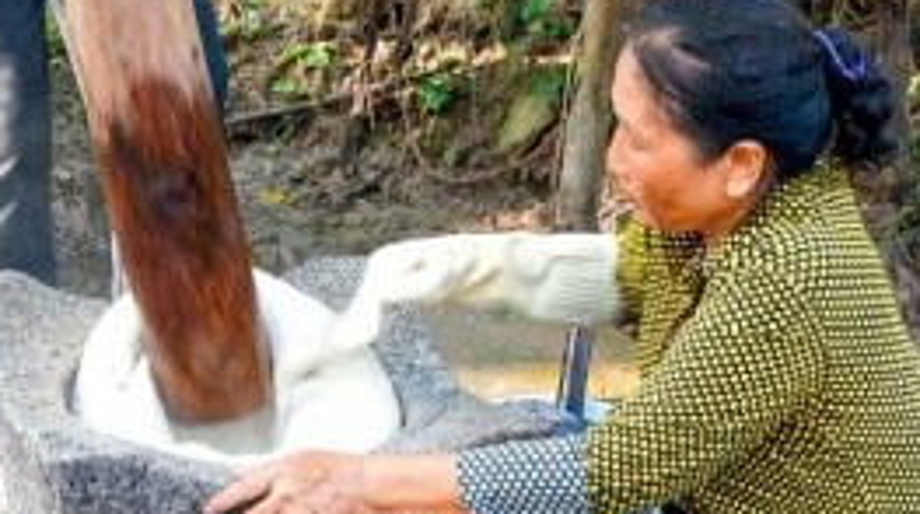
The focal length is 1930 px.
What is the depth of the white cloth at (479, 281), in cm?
251.8
